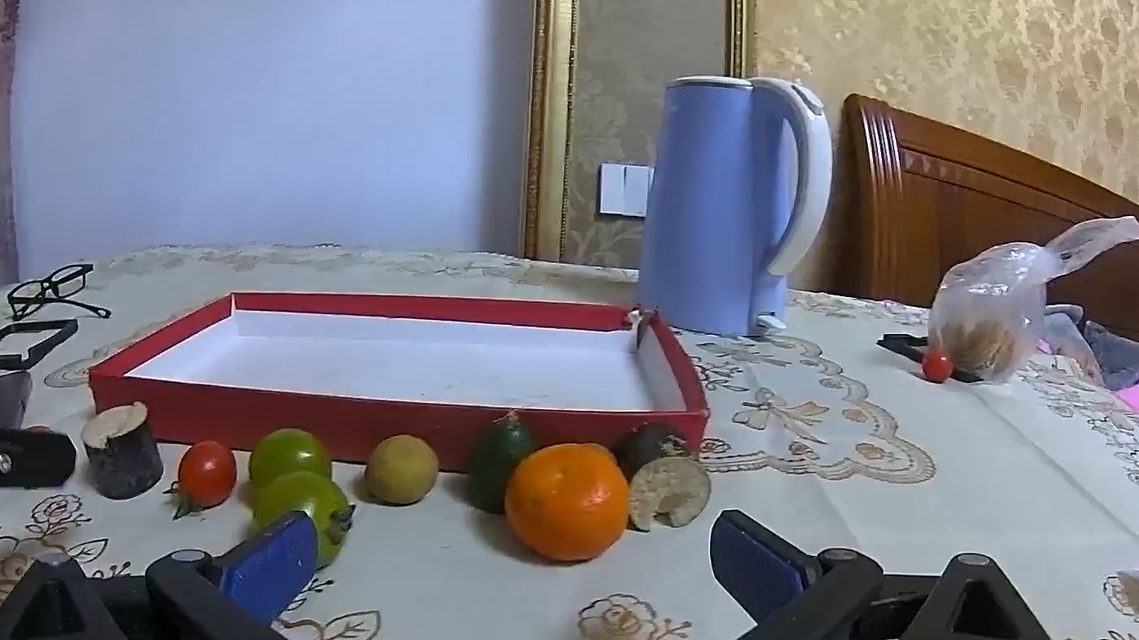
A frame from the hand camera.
For moving the blue kettle to the small red tomato at pixel <937, 366>, state the direction in the image: up or down.
Down

In this wrist-camera shot, is the orange at pixel <569, 495> to the right or the left of the small red tomato at pixel <937, 366>?
Left

Taking the plastic bag at pixel <987, 310> as reference, does the green tomato at pixel <300, 491> lie to the right or left of it in the picture?
Left

Taking the blue kettle as the reference point, is the green tomato at pixel <300, 491> to the right or to the left in the picture?
Left

